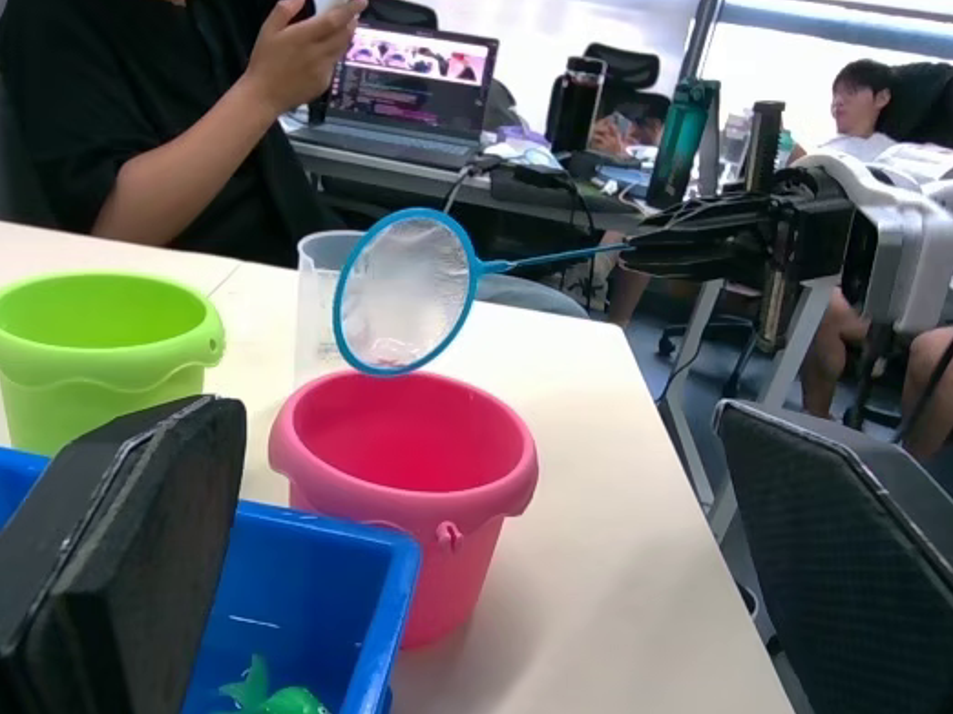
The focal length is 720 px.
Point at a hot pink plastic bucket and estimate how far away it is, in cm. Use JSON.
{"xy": [420, 426], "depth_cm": 36.5}
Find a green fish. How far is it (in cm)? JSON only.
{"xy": [291, 711], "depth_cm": 25.1}
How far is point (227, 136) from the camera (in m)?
0.82
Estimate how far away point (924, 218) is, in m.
0.31
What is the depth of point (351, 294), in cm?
34.6
